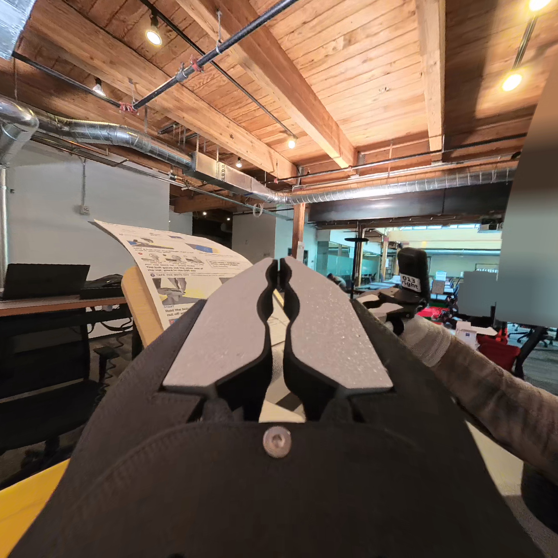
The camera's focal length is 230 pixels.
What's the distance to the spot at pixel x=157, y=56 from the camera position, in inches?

93.1 in

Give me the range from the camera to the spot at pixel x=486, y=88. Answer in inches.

101.2 in

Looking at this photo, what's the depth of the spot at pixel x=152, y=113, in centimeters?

331.8 cm

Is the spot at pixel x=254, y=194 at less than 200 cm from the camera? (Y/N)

N

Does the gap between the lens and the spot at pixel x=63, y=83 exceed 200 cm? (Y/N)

Y

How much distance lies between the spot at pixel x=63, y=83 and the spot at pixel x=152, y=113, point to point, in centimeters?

93.2 cm

